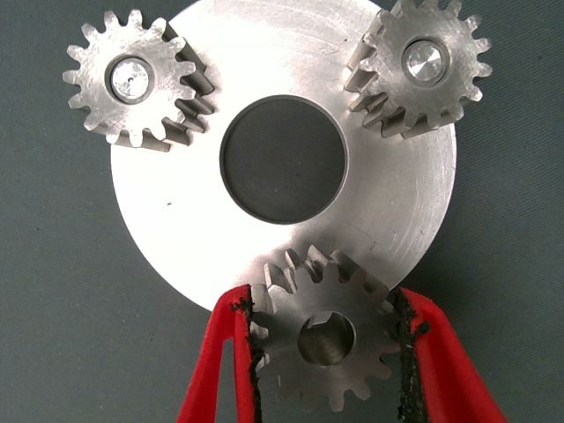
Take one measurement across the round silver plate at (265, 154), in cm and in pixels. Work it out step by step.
Real size: about 13.6 cm
Edge pixels: (112, 154), (455, 154)
Size in pixels = 455 - 112 = 343 px
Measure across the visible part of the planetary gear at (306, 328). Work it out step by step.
Real size: about 3.7 cm
Edge pixels: (254, 332), (394, 324)
Size in pixels = sqrt((394 - 254)^2 + (332 - 324)^2) = 140 px
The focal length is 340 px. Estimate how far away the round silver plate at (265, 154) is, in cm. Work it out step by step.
Depth = focal length * real size / size in pixels = 340 * 13.6 / 343 = 13.5 cm
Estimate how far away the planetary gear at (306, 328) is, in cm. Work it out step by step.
Depth = focal length * real size / size in pixels = 340 * 3.7 / 140 = 9.0 cm
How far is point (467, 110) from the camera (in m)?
0.141
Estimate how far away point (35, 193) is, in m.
0.142
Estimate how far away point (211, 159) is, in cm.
13.6
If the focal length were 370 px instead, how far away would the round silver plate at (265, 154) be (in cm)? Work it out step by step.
Depth = focal length * real size / size in pixels = 370 * 13.6 / 343 = 14.7 cm
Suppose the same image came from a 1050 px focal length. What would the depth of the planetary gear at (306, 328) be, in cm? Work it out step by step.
Depth = focal length * real size / size in pixels = 1050 * 3.7 / 140 = 27.8 cm
